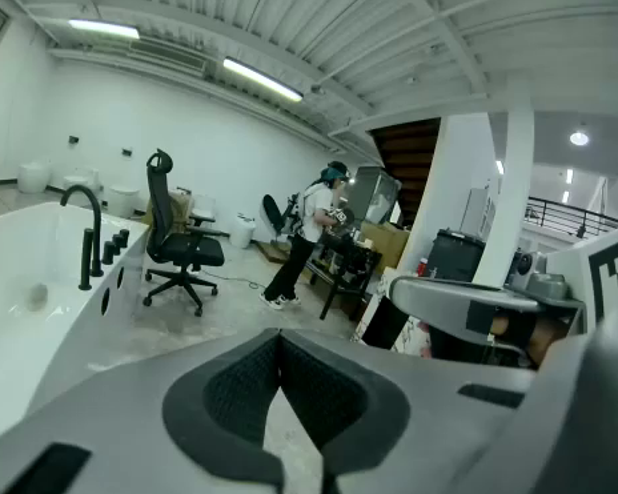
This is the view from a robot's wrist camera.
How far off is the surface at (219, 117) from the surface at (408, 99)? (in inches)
approximately 121.1 inches
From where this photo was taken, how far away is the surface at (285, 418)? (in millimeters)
approximately 879 millimeters
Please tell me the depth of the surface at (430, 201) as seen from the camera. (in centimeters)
approximately 205.6 centimeters
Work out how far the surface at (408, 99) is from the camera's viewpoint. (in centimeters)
approximately 213.5 centimeters
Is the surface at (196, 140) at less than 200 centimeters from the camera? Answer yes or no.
no
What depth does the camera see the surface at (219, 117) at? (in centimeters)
approximately 296.6 centimeters
